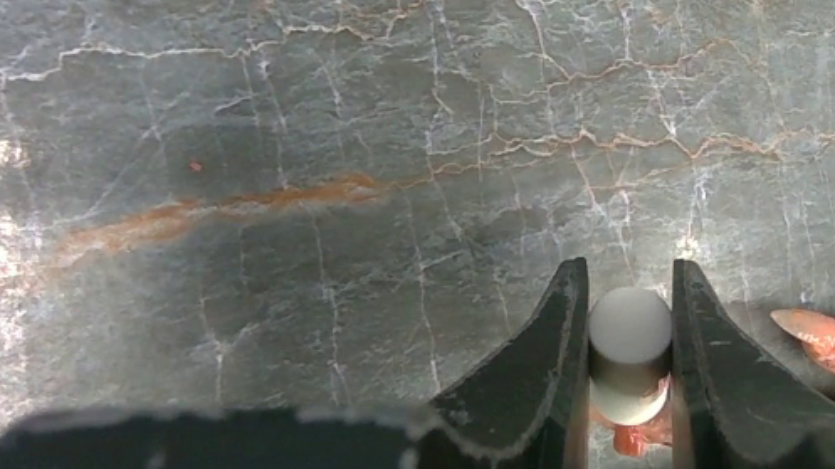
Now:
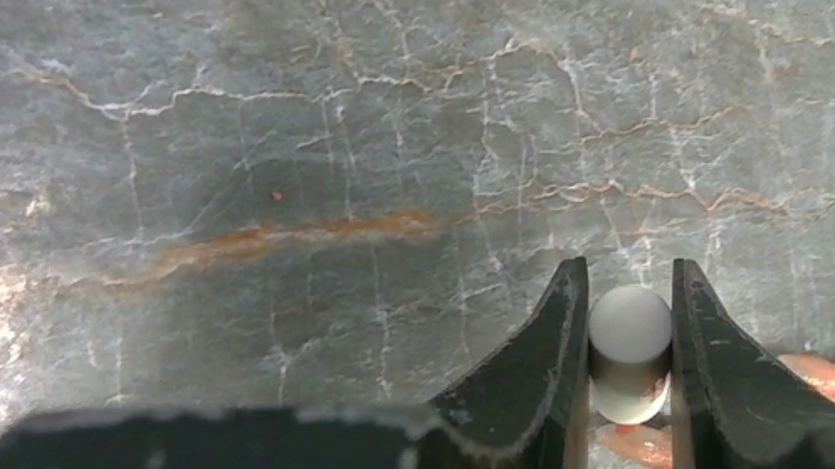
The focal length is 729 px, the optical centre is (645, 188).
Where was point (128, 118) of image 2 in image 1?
[5, 85]
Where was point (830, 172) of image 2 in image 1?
[825, 110]
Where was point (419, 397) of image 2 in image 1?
[386, 383]
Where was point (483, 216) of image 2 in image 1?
[438, 177]
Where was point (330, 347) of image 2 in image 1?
[271, 330]
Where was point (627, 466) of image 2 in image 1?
[611, 435]
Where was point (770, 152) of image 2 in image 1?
[759, 91]
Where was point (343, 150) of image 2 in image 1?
[271, 111]
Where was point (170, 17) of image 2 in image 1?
out of view
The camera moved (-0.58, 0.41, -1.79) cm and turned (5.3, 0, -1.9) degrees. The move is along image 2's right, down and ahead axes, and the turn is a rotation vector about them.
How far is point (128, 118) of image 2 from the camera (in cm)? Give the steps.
Match in image 1: (5, 85)
Lens distortion: too large to triangulate
Depth ~ 13.6 cm
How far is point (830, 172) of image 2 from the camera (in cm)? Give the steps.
Match in image 1: (825, 110)
Lens distortion: small
Corrected for the turn = (825, 110) rotated by (-5.3, 0, 1.9) degrees = (825, 184)
Parallax in y = 184 - 172 = 12 px
Pixels from centre = 184 - 188 = -4 px
Depth = (focal length * move down - pixels from centre * move ahead) / parallax = (729 * 0.41 - (-4) * (-1.79)) / 12 = (298.89 - 7.16) / 12 = 291.73 / 12 = 24.3 cm
